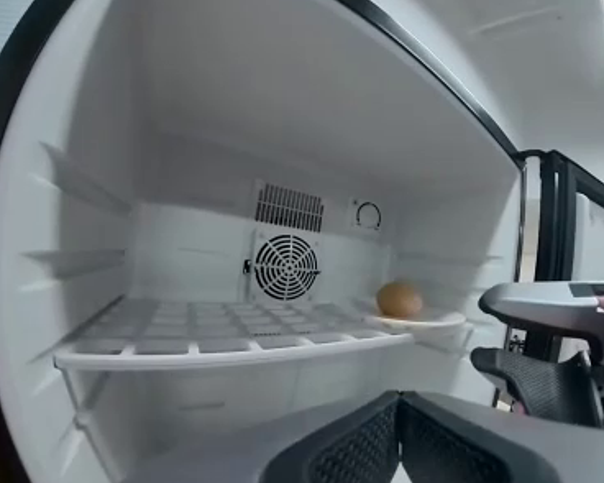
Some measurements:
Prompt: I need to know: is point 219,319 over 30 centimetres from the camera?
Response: Nope

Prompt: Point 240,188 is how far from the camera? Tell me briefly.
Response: In this image, the depth of point 240,188 is roughly 30.7 centimetres.

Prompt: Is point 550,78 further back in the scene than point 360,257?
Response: Yep

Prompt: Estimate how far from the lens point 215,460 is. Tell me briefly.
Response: Point 215,460 appears at a camera distance of 25.2 centimetres.

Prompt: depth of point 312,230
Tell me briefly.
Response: Point 312,230 is at a depth of 34.2 centimetres.

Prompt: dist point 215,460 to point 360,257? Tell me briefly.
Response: Point 215,460 and point 360,257 sit about 34.1 centimetres from each other.

